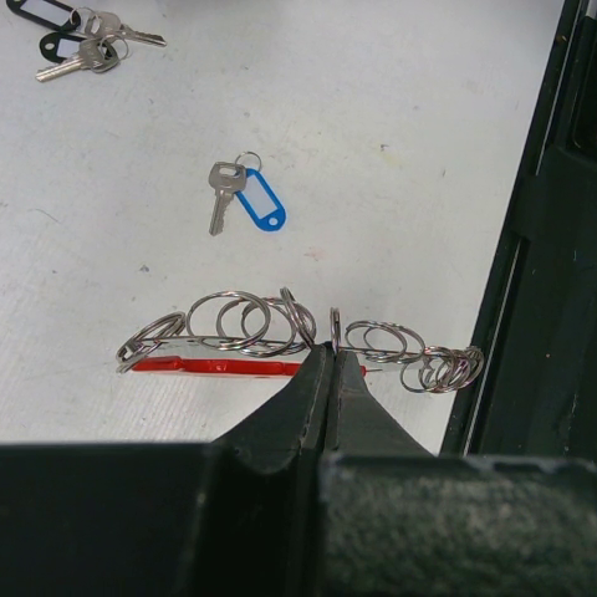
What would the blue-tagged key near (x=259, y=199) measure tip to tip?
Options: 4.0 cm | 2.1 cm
4.0 cm
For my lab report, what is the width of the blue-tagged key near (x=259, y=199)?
2.2 cm
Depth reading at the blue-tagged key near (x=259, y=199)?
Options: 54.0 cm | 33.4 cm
33.4 cm
